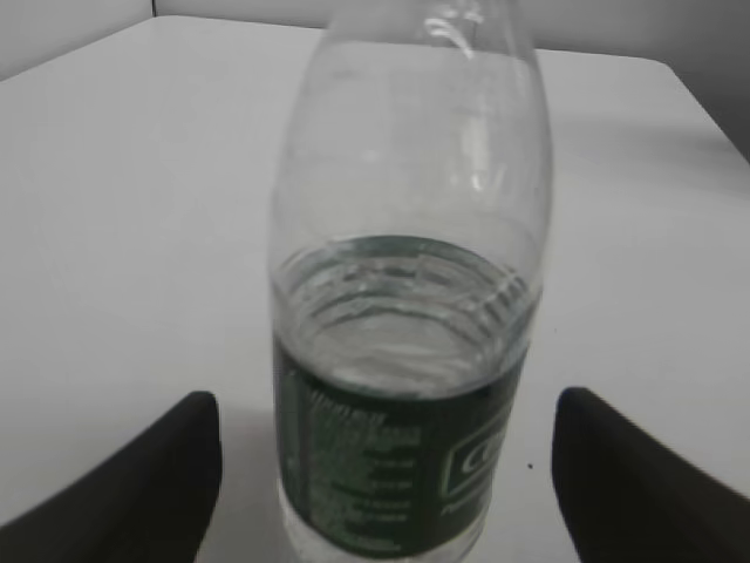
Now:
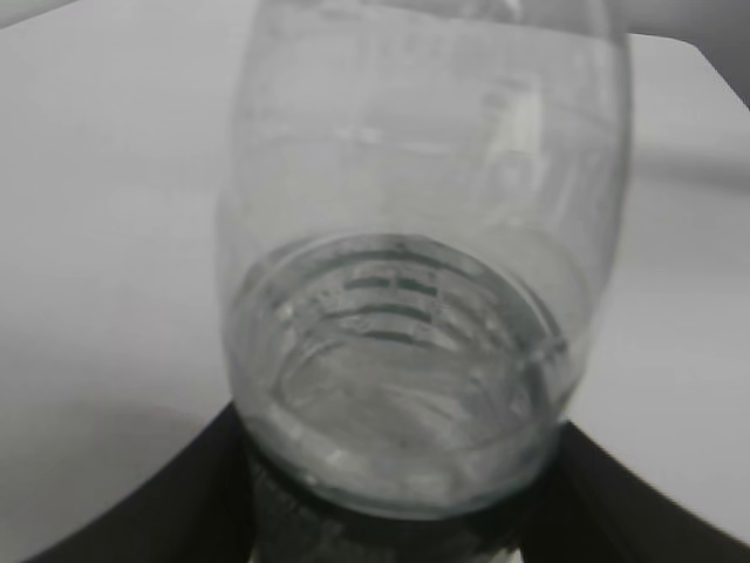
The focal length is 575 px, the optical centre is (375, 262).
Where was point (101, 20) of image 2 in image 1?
[115, 58]
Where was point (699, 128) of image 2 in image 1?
[665, 139]
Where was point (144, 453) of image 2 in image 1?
hidden
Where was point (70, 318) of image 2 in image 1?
[121, 316]
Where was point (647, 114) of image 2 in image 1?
[618, 128]
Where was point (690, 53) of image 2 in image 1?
[659, 71]
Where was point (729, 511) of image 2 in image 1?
[684, 451]
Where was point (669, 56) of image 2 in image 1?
[640, 75]
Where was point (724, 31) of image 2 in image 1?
[691, 49]
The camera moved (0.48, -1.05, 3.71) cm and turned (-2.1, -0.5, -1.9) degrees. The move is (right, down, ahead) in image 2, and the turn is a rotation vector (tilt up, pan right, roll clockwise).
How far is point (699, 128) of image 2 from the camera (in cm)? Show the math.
Match in image 1: (665, 139)
Lens distortion: small
Corrected for the turn = (665, 139) rotated by (2.1, 0.5, 1.9) degrees = (678, 126)
Shift in x = 678 − 699 = -21 px
Pixels from centre = 678 − 375 = 303 px
Depth = (focal length × move right − pixels from centre × move ahead) / shift = (575 × 0.48 − 303 × 3.71) / (-21) = (276 − 1124.13) / (-21) = -848.13 / (-21) = 40.4 cm
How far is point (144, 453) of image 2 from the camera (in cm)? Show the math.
Match in image 1: hidden, so can't triangulate
Estimated depth ≈ 17.7 cm
